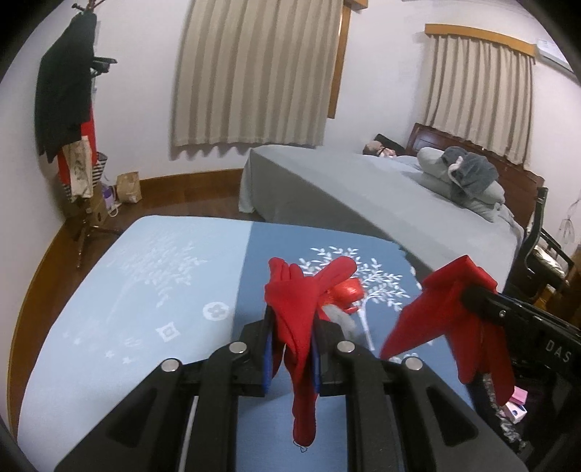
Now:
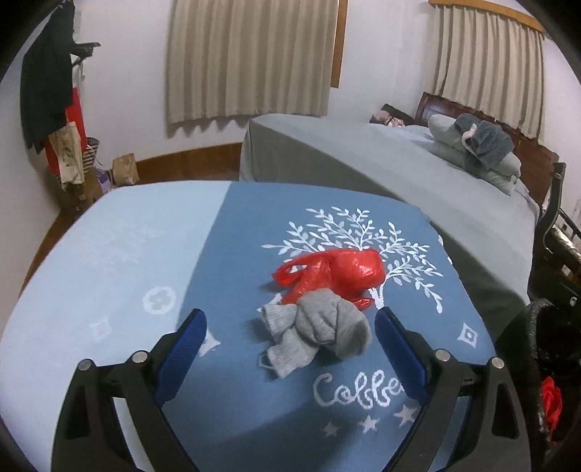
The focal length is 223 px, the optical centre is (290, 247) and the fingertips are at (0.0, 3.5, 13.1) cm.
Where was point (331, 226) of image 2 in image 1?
[329, 262]
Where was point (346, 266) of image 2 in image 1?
[340, 289]
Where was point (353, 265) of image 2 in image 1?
[344, 288]
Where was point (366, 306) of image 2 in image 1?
[353, 315]
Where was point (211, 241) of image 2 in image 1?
[246, 268]
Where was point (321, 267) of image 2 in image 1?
[324, 290]
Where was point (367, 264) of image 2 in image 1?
[353, 286]
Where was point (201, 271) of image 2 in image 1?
[243, 291]
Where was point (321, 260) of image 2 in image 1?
[323, 285]
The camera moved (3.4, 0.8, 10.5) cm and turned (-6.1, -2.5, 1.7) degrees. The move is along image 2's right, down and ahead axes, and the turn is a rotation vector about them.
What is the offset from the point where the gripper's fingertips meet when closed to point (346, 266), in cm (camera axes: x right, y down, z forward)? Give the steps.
In image 1: (340, 289)
Lens distortion: small
Without the rotation = (340, 289) rotated by (6.1, 2.5, -1.7) degrees = (350, 263)
Disparity in x = 350 - 346 = 4 px, too small to triangulate
Depth ≈ 16.5 cm
Right of the camera ≈ 4.3 cm
Down from the camera ≈ 1.5 cm
From the fingertips = (right, down, depth) - fingertips = (4.3, 1.5, 16.5) - (0.0, 3.5, 13.1) = (4.3, -2.0, 3.4) cm
Between the fingers? no
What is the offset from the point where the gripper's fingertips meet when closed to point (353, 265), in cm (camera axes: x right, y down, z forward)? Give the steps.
In image 1: (344, 288)
Lens distortion: small
Without the rotation = (344, 288) rotated by (6.1, 2.5, -1.7) degrees = (354, 262)
Disparity in y = 262 - 265 = -3 px, too small to triangulate
Depth ≈ 16.4 cm
Right of the camera ≈ 4.8 cm
Down from the camera ≈ 1.4 cm
From the fingertips = (right, down, depth) - fingertips = (4.8, 1.4, 16.4) - (0.0, 3.5, 13.1) = (4.8, -2.1, 3.3) cm
Between the fingers? no
